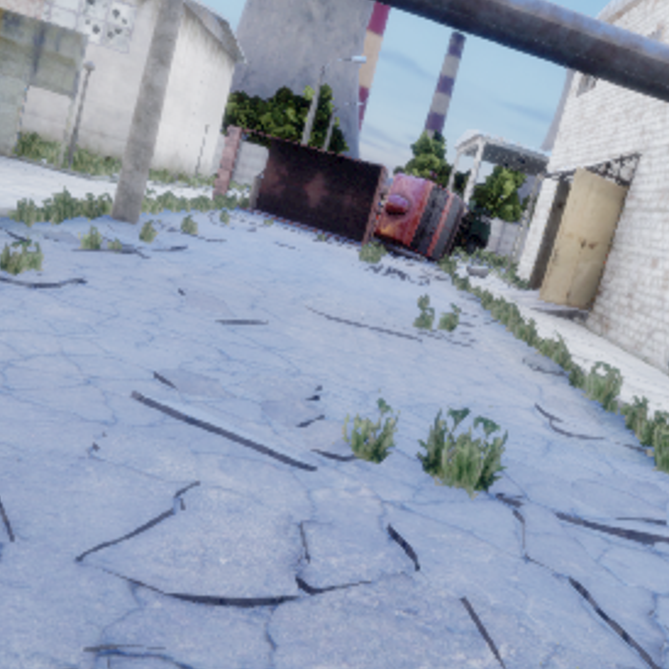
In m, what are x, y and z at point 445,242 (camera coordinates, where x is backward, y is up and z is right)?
(-33.16, 3.90, 4.89)

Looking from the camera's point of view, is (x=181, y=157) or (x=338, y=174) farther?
(x=181, y=157)

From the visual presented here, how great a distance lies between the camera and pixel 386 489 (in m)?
4.98

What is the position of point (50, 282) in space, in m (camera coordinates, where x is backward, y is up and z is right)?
(-8.56, 0.51, -2.72)

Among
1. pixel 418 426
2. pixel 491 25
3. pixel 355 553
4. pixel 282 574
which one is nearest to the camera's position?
pixel 282 574

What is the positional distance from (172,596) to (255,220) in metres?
25.8

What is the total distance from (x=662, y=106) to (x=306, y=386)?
1861 cm

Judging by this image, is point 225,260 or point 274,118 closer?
point 225,260

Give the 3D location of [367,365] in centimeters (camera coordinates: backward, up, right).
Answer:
(-869, -34, 42)

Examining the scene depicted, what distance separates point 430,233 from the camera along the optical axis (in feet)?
106

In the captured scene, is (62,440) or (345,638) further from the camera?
(62,440)

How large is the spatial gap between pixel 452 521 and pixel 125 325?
164 inches

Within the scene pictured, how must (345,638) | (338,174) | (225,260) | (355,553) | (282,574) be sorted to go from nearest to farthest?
(345,638) < (282,574) < (355,553) < (225,260) < (338,174)

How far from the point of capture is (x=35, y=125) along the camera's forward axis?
37.4 meters

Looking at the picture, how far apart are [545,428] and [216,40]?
42.3 meters

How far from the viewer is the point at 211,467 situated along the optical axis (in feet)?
15.5

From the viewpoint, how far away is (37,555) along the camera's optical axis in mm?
3237

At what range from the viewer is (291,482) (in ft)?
15.6

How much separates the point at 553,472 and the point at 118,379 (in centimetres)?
339

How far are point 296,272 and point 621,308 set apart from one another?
961cm

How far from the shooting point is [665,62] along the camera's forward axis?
11.4 metres

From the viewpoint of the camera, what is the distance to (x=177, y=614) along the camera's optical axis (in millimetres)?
3129

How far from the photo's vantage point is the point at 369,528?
4.32 m
